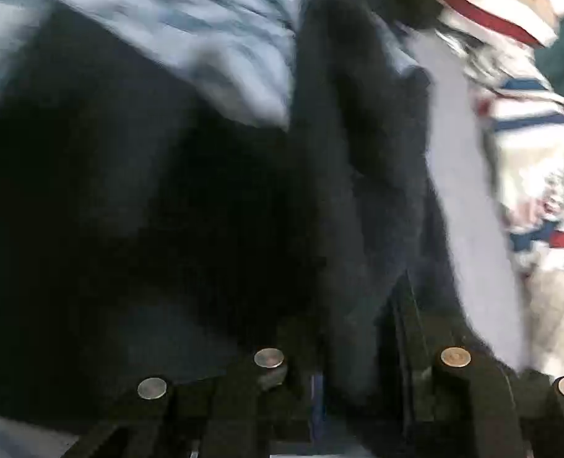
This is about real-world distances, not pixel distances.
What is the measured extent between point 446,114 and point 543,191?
247 mm

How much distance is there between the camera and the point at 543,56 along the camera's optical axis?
84.9 centimetres

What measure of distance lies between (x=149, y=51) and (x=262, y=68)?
0.328 feet

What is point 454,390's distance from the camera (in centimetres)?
7.3

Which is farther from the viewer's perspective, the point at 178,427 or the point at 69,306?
the point at 69,306

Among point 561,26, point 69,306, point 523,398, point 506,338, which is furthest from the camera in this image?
point 561,26

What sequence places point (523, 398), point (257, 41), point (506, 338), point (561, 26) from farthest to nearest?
point (561, 26), point (506, 338), point (257, 41), point (523, 398)

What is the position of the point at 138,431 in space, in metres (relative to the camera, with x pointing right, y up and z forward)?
(-0.031, -0.041, 0.066)

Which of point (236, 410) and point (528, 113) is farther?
point (528, 113)

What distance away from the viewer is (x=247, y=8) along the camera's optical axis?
272 mm

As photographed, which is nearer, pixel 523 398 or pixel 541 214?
pixel 523 398

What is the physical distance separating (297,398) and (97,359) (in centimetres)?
14.5

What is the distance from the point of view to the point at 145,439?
0.06 m

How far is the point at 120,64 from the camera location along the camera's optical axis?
0.19m

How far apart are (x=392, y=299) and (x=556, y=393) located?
0.180 feet

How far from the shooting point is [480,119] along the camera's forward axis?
25.28 inches

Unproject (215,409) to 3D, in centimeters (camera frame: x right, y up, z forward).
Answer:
(-1.6, -3.8, 7.4)

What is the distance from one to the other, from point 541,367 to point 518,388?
0.67 metres

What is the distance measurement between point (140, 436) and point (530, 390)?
82 mm

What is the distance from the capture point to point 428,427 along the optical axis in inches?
2.59

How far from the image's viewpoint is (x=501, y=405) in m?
0.06

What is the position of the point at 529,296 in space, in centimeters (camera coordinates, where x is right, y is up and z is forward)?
(45.9, -14.4, 60.7)

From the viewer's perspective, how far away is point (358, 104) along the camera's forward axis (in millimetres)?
124
